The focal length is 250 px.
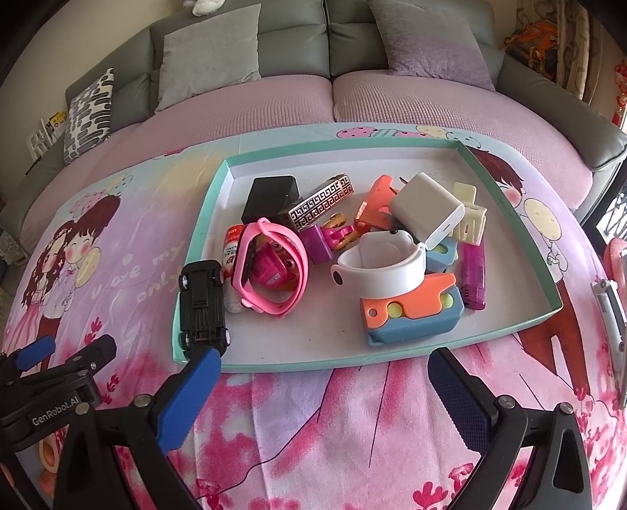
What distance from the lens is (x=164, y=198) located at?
290 mm

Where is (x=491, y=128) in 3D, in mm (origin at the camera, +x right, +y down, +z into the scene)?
(367, -276, 376)

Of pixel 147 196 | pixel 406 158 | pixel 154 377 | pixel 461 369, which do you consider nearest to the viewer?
pixel 461 369

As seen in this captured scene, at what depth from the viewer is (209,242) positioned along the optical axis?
0.706 ft

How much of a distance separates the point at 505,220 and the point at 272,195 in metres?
0.222

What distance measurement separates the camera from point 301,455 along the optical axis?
11.5cm

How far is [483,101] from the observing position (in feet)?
1.483

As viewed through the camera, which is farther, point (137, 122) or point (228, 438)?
point (137, 122)

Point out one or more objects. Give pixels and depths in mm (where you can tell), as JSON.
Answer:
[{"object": "teal tray", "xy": [513, 217], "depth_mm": 176}, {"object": "white band", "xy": [378, 268]}, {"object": "printed bedspread", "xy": [317, 426], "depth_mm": 127}]

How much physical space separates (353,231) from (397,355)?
9.2cm

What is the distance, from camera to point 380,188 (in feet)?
0.692

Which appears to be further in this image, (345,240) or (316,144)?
(316,144)

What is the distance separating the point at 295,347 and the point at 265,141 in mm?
302

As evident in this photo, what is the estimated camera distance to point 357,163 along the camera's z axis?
0.890ft

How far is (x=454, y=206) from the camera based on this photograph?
0.145 metres

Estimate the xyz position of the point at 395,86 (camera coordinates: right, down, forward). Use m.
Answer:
(0.193, -0.418, 0.488)

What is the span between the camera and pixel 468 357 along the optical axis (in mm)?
136

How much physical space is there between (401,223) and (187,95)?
2.796 ft
